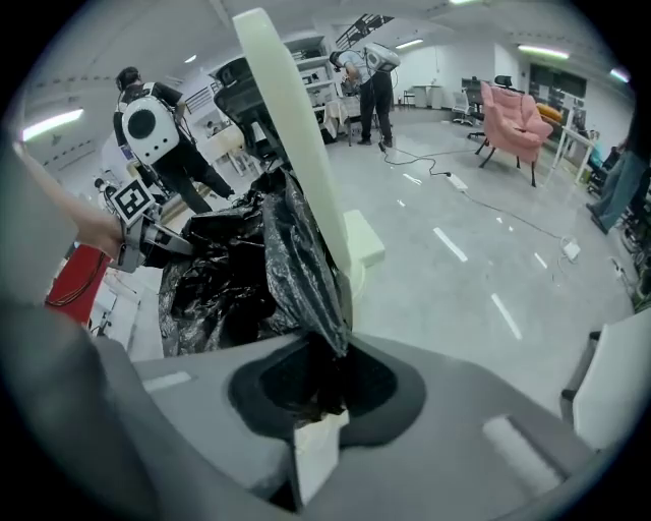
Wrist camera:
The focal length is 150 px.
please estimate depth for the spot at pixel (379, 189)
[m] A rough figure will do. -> 1.01m
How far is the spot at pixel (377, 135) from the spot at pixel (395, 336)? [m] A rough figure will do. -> 2.79m
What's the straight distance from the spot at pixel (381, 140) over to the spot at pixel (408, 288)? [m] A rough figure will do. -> 2.00m
